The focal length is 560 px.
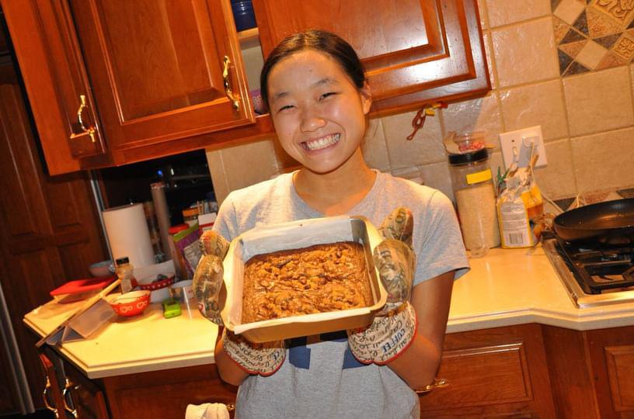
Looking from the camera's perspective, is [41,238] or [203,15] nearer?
[203,15]

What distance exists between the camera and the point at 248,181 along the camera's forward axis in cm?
187

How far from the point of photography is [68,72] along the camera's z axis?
1.56m

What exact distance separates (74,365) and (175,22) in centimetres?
94

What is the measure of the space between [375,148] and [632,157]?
765mm

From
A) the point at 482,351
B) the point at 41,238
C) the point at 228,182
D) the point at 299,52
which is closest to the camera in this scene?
the point at 299,52

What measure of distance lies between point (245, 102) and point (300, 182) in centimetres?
45

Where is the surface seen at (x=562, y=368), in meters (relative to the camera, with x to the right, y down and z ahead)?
(0.51, 0.33, 1.16)

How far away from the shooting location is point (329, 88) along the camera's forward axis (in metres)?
0.98

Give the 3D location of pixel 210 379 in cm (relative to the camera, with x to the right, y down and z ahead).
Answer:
(-25, 41, 133)

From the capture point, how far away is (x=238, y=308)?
2.51 ft

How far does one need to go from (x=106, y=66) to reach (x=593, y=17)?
4.52 ft

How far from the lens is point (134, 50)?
1.49 meters

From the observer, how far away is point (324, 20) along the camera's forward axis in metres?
1.40

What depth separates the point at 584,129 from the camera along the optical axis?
1666 millimetres

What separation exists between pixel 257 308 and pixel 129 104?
0.98 metres

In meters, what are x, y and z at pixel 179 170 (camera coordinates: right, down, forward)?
(-0.61, -0.17, 2.44)

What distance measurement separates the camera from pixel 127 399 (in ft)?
4.57

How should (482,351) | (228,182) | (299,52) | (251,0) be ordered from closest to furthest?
(299,52)
(482,351)
(251,0)
(228,182)

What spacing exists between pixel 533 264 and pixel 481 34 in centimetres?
59

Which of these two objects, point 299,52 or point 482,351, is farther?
point 482,351

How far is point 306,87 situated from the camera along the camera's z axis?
976 millimetres

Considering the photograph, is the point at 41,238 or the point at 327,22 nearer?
the point at 327,22
